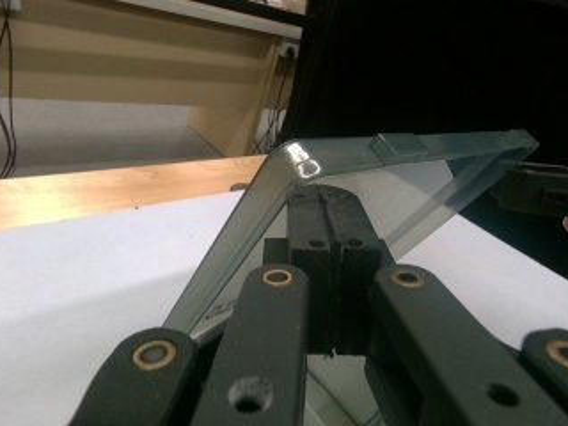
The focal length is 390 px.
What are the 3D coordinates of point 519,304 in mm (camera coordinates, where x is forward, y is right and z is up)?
(381, 232, -90)

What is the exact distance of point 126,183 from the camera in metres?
0.397

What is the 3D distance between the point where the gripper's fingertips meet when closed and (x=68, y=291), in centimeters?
19.7

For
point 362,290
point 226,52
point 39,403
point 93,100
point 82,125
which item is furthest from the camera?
point 82,125

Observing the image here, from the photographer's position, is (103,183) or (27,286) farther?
(103,183)

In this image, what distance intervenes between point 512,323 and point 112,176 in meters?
0.415

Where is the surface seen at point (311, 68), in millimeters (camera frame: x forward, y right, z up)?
(1355, 96, 509)

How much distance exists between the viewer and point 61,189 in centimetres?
35.7

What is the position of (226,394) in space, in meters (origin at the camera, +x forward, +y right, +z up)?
(0.047, -0.007, -0.023)

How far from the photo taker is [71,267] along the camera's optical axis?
256 millimetres

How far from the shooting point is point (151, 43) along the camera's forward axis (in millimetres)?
1391

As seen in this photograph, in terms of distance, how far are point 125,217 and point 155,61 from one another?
130.9 centimetres

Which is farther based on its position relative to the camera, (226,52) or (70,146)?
(70,146)

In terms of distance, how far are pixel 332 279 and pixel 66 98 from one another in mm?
1514

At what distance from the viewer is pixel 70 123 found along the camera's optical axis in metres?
1.898

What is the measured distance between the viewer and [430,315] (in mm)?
62

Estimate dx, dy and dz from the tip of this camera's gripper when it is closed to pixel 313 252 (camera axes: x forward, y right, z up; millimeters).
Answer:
(-35, -2, -6)

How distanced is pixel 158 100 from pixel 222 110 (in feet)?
1.661

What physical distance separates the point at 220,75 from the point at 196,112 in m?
0.599

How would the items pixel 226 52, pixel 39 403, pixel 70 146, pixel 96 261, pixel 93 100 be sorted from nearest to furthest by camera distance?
pixel 39 403 → pixel 96 261 → pixel 93 100 → pixel 226 52 → pixel 70 146

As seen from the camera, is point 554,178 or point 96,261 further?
point 96,261

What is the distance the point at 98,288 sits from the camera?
24.8 centimetres

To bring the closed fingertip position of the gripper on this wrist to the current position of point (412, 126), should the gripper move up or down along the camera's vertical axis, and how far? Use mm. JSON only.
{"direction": "up", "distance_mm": 255}

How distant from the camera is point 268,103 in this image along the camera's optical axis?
184.3 centimetres

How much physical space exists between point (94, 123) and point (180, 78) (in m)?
0.718

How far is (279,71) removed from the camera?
178.1cm

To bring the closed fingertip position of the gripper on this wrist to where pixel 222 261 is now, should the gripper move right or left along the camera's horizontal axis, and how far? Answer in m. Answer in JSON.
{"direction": "left", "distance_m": 0.027}
